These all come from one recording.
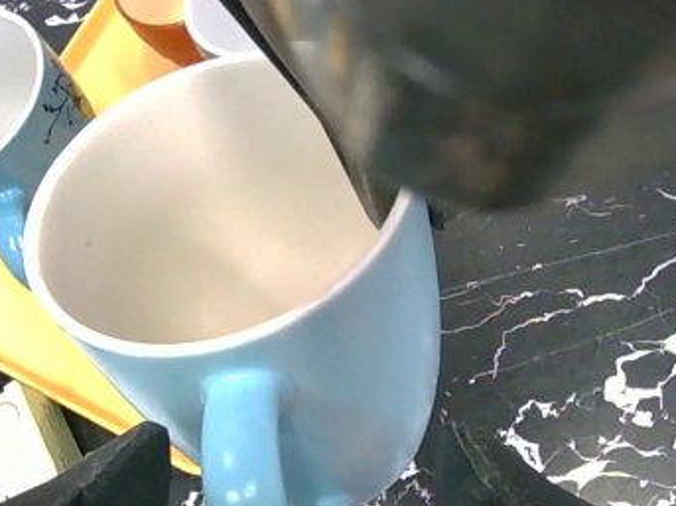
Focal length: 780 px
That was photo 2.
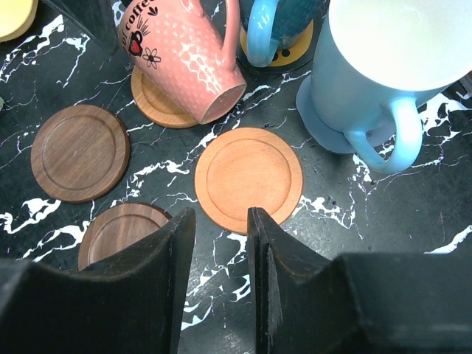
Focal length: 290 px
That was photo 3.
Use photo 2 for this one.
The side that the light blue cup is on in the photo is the left.
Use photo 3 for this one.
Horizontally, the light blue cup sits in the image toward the right.
